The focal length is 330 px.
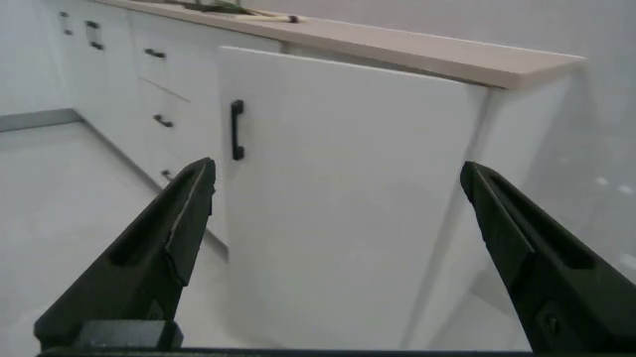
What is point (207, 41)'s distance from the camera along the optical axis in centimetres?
74.3

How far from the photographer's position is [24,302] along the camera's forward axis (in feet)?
3.152

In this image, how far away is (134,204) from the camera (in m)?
1.460

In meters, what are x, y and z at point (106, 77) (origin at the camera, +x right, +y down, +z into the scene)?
(-0.846, -0.407, 1.298)

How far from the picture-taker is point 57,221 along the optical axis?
1.312 m

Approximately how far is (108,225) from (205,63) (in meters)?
0.906

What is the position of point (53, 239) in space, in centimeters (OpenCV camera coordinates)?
(-99.3, 22.8, 121.4)

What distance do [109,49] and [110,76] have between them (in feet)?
0.398

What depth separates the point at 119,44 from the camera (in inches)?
43.58

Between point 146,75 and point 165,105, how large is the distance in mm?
129

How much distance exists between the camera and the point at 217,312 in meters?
0.980

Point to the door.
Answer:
[347,198]

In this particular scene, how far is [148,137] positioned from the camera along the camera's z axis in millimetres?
1176

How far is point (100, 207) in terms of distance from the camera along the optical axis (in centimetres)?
141.8

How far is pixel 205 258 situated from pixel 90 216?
1.907ft
